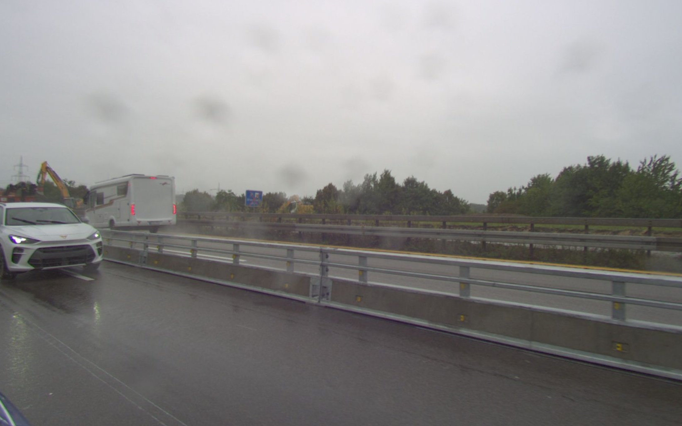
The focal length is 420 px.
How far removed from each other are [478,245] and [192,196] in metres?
13.6

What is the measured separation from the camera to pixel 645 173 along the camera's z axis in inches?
1816

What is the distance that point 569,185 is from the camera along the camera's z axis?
172 feet

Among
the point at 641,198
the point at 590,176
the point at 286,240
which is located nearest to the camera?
the point at 286,240

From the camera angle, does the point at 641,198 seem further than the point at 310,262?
Yes

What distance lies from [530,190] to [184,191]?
6291 cm

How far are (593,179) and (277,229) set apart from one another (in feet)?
149

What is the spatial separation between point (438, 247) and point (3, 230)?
38.5 feet

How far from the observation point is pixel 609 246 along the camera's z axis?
1032 cm

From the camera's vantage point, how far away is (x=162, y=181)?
1889cm

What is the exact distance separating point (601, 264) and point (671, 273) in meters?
1.52

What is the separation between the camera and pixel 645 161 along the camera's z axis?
45961mm

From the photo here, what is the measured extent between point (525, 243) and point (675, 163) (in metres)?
44.5

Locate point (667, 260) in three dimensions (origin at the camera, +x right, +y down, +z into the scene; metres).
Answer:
(7.48, 1.06, 9.74)

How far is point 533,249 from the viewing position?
12278 millimetres

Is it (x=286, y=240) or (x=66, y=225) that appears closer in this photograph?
(x=66, y=225)

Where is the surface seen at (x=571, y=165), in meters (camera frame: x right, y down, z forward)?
(31.64, -6.37, 57.76)

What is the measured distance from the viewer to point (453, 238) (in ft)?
42.2

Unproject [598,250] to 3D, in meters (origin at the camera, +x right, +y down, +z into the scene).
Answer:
(6.64, 0.95, 10.92)

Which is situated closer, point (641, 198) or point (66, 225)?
point (66, 225)

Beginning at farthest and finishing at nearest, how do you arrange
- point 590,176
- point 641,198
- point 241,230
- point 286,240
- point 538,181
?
point 538,181 > point 590,176 > point 641,198 > point 241,230 > point 286,240

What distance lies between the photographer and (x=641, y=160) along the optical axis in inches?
1817

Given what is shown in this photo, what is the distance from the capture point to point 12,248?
30.3 ft
